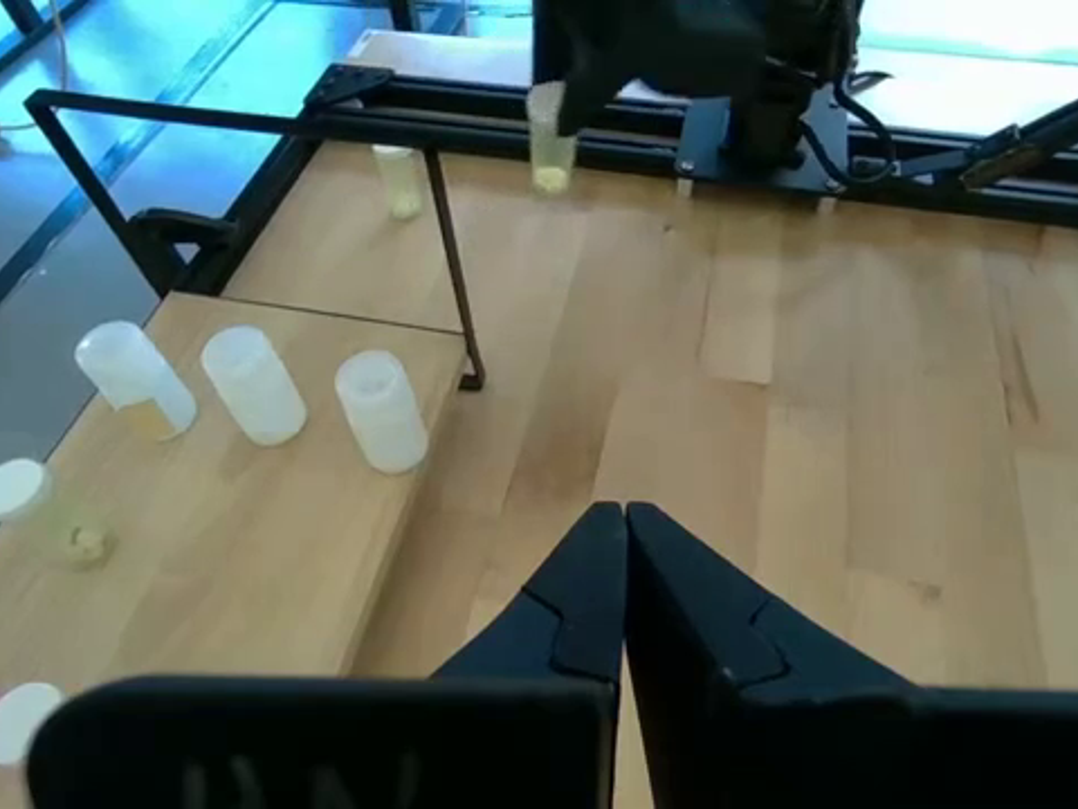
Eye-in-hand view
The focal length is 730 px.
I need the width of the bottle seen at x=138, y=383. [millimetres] 33
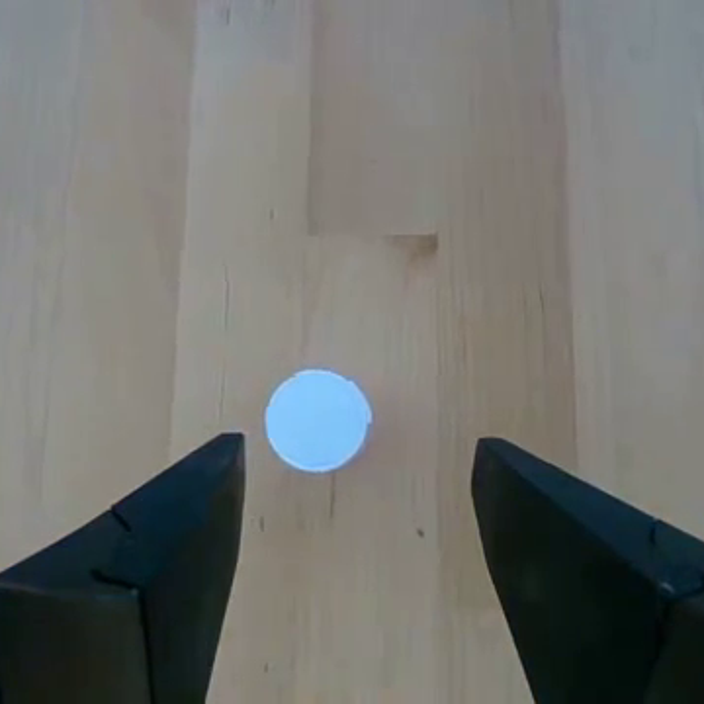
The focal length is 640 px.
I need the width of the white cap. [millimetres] 27
